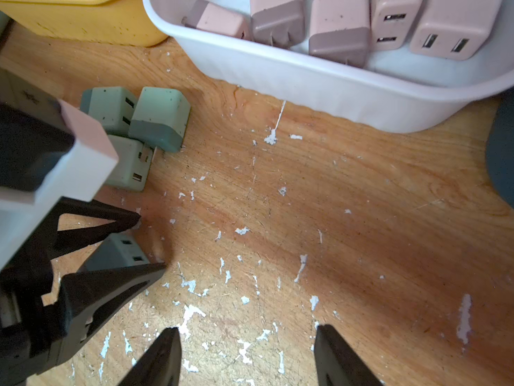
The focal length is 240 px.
how far to the white tray located at (400, 95) from the fingertips
No need to be exact.
=> 5 inches
If I wanted my jaws lined up with the yellow box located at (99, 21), how far would I slide sideways? No need to be exact.
=> Left by 5 inches
Quick one: depth of the yellow box? No need to be exact.
=> 8 inches
